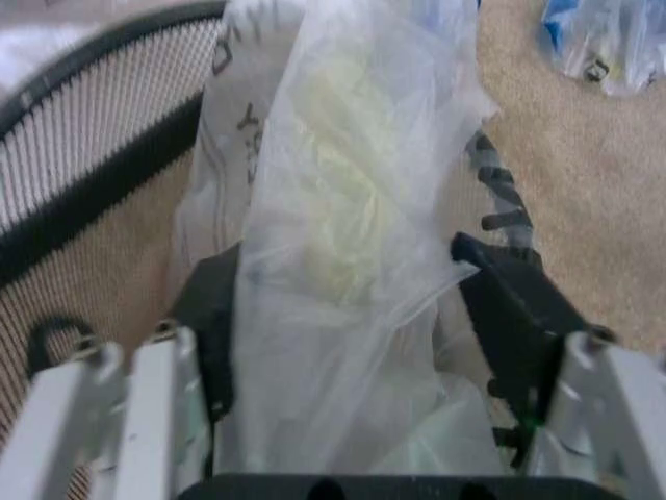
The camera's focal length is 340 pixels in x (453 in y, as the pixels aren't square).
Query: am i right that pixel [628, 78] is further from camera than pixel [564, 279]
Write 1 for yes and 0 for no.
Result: 1
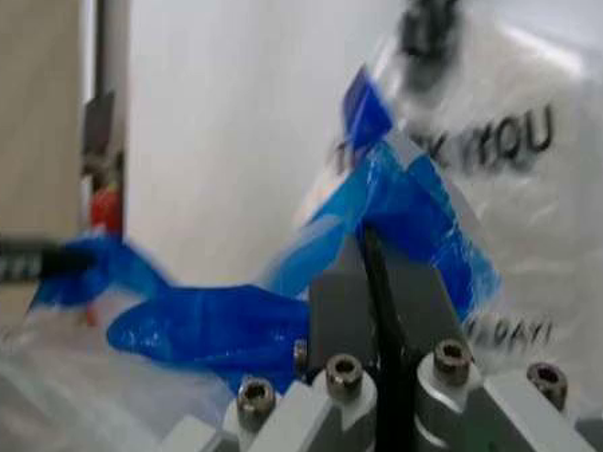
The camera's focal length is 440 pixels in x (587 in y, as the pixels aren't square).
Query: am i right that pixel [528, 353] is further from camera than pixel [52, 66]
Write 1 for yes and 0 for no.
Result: 0
